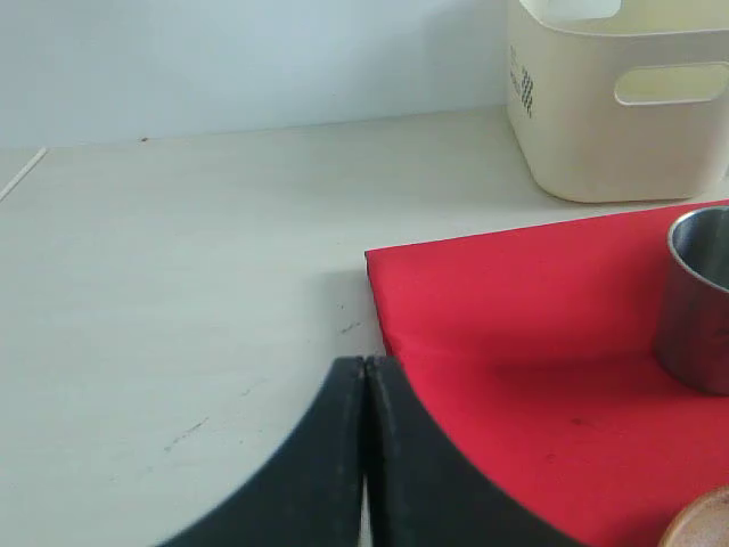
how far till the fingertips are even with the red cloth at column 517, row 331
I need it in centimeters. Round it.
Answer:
21
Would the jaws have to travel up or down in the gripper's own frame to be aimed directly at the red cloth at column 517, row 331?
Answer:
down
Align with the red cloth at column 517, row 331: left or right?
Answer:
right
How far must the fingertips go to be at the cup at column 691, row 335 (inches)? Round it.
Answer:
10
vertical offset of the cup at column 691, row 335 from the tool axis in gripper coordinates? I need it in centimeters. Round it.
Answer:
7 down
